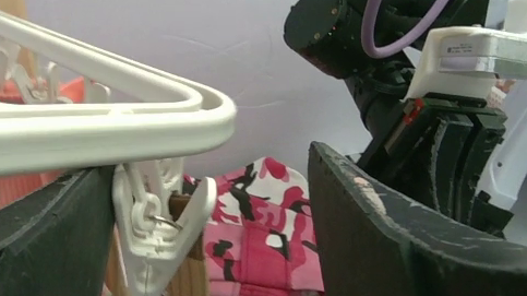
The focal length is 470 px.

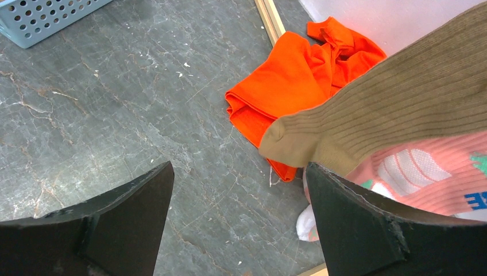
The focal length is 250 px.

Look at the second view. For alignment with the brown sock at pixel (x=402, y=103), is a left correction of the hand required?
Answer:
Nope
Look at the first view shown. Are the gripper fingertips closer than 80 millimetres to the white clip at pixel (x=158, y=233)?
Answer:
Yep
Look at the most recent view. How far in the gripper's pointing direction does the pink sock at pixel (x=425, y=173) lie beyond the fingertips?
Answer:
In the gripper's forward direction, the gap from the tips to the pink sock at pixel (x=425, y=173) measures 29 millimetres.
